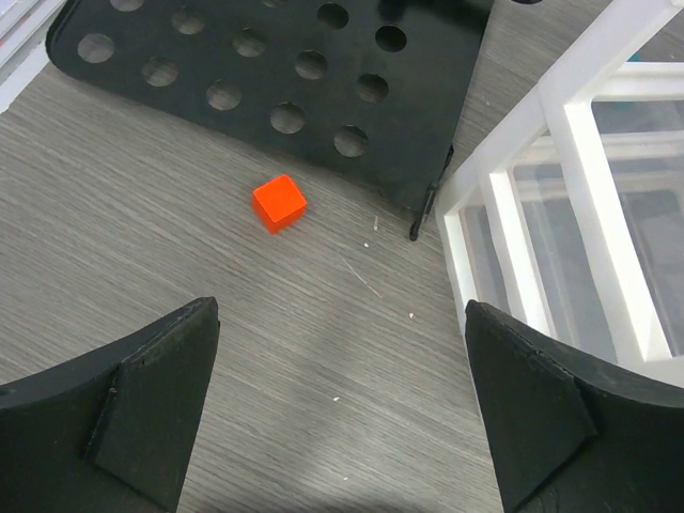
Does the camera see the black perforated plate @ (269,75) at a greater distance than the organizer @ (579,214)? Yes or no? Yes.
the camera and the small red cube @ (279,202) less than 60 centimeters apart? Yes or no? Yes.
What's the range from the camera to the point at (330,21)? Its depth is about 34.8 centimeters.
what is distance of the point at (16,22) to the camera Depth: 34.9 centimeters.
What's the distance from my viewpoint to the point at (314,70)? About 32.2 centimeters.
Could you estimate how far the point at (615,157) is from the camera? Maybe 28.5 centimeters.
